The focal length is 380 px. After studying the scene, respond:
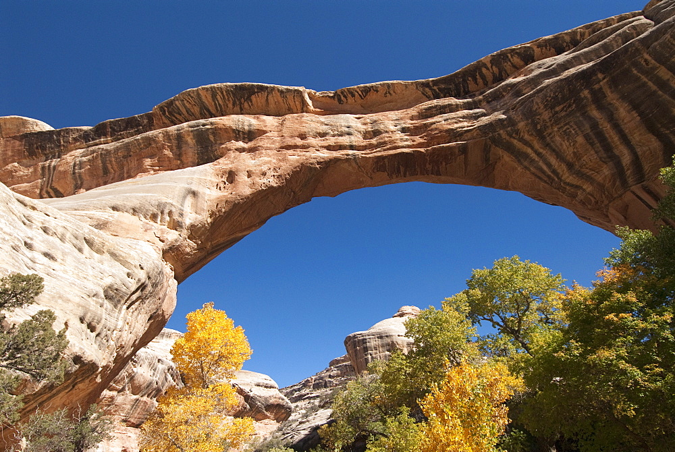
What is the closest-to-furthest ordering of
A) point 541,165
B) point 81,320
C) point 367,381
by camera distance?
point 81,320 < point 541,165 < point 367,381

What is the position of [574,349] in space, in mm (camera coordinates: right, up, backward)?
(7505, -3908, -11969)

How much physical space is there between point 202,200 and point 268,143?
19.1 ft

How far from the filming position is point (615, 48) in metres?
18.3

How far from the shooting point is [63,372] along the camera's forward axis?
337 inches

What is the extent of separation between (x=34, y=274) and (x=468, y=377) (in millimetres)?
11849

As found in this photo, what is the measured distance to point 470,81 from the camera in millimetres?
23797

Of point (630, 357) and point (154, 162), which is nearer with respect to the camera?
point (630, 357)

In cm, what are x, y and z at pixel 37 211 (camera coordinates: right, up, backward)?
(-877, 42, -1102)

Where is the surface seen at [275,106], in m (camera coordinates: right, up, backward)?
(-3.97, 7.61, -23.97)

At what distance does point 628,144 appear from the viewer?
17.7 m

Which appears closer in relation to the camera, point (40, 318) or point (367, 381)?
point (40, 318)

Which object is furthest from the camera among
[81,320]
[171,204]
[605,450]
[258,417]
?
[258,417]

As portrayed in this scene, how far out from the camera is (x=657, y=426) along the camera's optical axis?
10023 mm

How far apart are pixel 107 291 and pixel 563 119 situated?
20837mm

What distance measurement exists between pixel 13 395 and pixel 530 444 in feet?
66.2

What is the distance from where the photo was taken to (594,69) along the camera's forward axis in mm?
17328

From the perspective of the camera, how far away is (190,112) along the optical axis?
2350 cm

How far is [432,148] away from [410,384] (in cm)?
1325

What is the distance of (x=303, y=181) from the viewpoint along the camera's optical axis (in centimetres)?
2169

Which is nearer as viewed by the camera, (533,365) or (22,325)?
(22,325)

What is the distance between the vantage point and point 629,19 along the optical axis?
779 inches

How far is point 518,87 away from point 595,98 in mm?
4296
